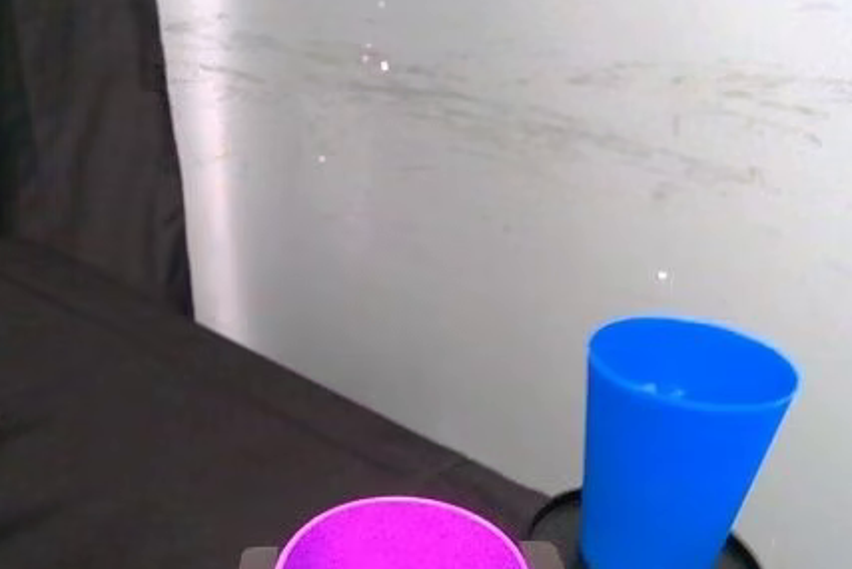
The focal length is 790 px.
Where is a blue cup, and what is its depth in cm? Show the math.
Position in the image: (659, 526)
Edges: (587, 418), (746, 492)
Size in pixels = sqrt((746 - 587)**2 + (492 - 418)**2) = 175 px
Actual size ~ 5.2 cm
Distance from the camera = focal length * actual size / size in pixels = 790 * 5.2 / 175 = 23.5 cm
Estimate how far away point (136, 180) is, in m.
0.94
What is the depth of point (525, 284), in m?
0.78
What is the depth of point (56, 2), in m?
0.83
